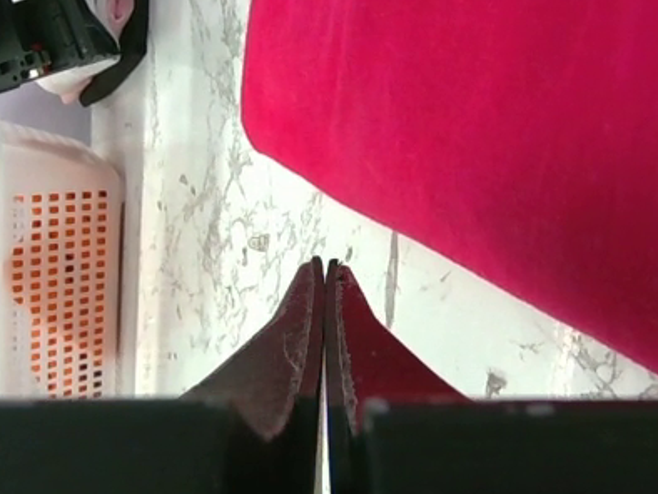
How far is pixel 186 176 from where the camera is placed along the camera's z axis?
43.0 centimetres

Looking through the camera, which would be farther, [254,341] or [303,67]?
[303,67]

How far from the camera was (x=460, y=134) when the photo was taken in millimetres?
166

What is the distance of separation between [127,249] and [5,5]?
0.24 meters

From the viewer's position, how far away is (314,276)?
0.14 m

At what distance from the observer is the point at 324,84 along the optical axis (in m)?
0.22

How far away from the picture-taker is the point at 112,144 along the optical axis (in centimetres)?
62.1

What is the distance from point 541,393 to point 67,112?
67.6cm

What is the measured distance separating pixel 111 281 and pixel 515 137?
508 mm

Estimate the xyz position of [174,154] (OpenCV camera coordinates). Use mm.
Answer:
(-107, -65, 450)

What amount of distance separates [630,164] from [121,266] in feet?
1.75

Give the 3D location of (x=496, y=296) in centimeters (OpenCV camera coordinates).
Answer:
(4.8, 1.4, 18.7)

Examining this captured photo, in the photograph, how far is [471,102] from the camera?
161 mm

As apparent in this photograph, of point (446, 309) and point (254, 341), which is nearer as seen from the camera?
point (254, 341)

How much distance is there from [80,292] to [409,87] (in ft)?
1.55

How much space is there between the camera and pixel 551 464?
0.03 m

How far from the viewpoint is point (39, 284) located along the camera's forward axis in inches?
21.43

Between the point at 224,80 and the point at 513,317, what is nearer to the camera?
the point at 513,317

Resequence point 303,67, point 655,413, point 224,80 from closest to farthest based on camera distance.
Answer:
point 655,413 < point 303,67 < point 224,80

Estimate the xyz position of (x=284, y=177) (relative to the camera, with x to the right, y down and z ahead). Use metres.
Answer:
(-0.020, -0.032, 0.302)

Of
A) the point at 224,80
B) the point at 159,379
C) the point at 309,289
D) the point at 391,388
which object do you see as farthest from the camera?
the point at 159,379

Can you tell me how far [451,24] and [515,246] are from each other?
0.06 metres

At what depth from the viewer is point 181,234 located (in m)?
0.44
